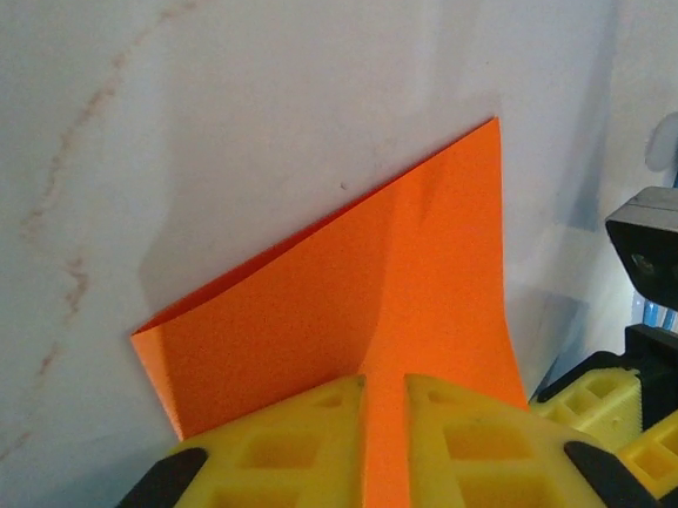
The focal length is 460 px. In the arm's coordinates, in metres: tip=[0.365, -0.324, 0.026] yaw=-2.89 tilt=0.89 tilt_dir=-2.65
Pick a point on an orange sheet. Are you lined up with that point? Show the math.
Orange sheet: at (388, 291)
Where the gripper would land if lowered straight down: (357, 384)
Offset right in the picture: about 0.009 m
Offset up in the picture: about 0.019 m
Picture right, in the arm's axes = (cos(yaw), sin(yaw)) = (cos(-2.89), sin(-2.89)) = (-0.969, -0.249)
Picture up, in the arm's axes = (-sin(yaw), cos(yaw)) = (0.249, -0.969)
Move = offset right * picture right + offset up * picture up = 0.009 * (-0.969, -0.249) + 0.019 * (0.249, -0.969) = (-0.004, -0.021) m
New position = tip + move = (0.365, -0.324) + (-0.004, -0.021) = (0.361, -0.345) m
Length of the move = sqrt((-0.004)^2 + (-0.021)^2) = 0.021 m
Lined up (within 0.02 m)? 0.021 >= 0.02, so no
